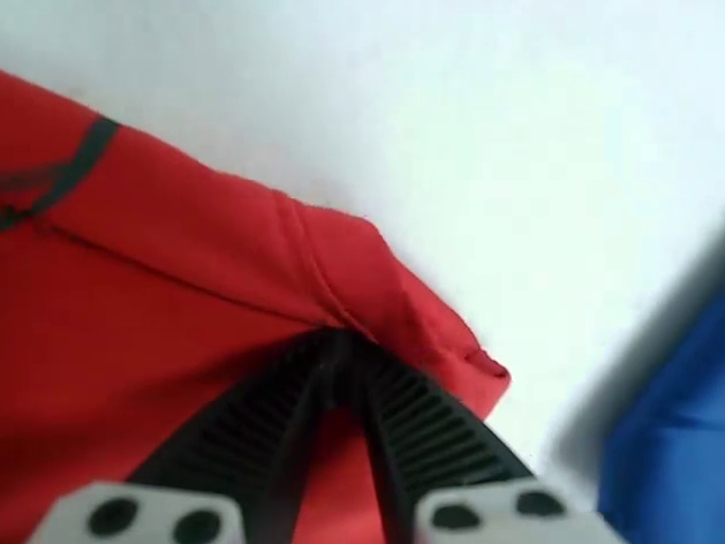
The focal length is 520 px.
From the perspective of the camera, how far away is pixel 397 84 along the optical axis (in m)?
0.123

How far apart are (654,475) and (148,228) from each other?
13.2 centimetres

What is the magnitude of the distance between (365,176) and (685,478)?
106 millimetres

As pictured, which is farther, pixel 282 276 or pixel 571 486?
pixel 571 486

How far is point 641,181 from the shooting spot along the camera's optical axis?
135mm

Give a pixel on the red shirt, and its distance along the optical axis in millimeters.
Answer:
[145,294], 116 millimeters

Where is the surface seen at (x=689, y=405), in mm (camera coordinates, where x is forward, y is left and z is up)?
(131, -81, -33)

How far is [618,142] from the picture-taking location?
132mm

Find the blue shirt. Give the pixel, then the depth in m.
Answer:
(677, 456), 0.128 m

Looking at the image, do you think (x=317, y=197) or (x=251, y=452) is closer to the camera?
(x=251, y=452)

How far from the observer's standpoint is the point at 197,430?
9.2 centimetres

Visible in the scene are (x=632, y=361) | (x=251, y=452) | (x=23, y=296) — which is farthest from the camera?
(x=632, y=361)

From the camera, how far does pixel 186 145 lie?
4.69 inches

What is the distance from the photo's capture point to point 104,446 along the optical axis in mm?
119

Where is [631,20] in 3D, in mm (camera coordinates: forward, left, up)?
(128, -65, 61)

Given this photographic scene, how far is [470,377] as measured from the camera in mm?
128

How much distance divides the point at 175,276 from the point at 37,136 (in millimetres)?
38

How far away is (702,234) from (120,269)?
145 millimetres

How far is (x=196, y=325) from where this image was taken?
0.392 feet
